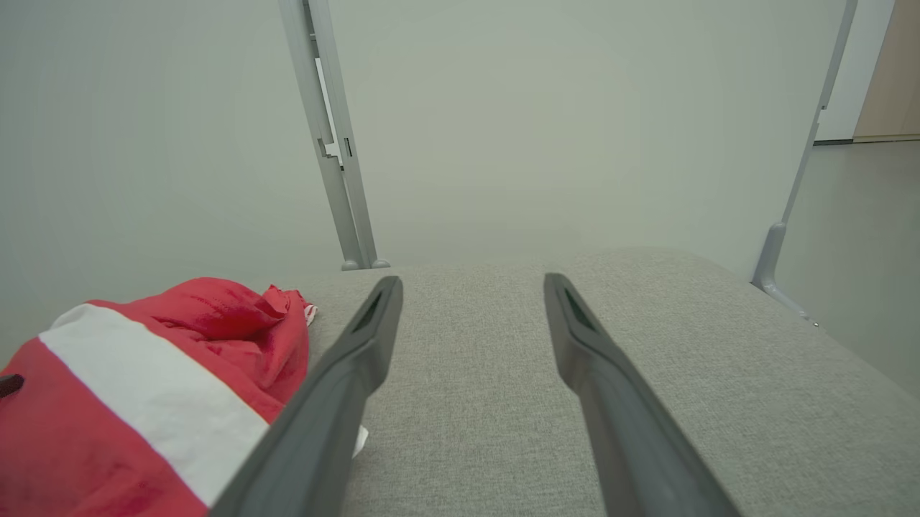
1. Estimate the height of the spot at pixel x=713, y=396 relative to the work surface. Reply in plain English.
Its height is 0.0 cm.
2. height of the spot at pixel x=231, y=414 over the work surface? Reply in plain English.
It's 7.5 cm up.
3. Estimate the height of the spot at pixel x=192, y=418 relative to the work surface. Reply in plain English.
It's 7.8 cm up.
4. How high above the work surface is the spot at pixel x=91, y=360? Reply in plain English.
Its height is 8.9 cm.
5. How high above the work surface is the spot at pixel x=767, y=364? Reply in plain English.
Its height is 0.0 cm.
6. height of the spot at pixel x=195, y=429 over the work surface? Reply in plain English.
Its height is 7.6 cm.
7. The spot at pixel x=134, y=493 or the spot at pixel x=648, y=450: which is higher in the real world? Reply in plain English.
It's the spot at pixel x=648, y=450.
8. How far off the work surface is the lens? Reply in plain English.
It's 21.0 cm up.
